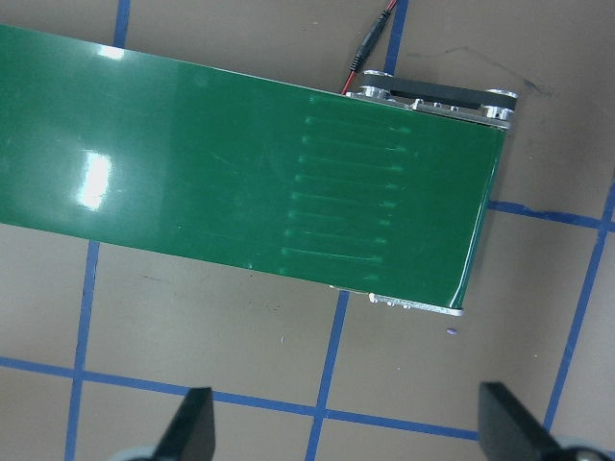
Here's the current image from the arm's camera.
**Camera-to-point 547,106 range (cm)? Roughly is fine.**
41 cm.

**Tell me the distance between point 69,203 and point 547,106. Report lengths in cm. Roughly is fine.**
43 cm.

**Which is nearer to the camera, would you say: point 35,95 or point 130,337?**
Point 35,95.

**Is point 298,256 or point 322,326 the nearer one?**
Point 298,256.

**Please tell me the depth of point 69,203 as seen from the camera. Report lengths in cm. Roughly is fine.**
35 cm.

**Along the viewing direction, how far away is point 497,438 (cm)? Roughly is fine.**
13 cm.

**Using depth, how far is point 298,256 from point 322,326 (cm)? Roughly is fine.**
11 cm.

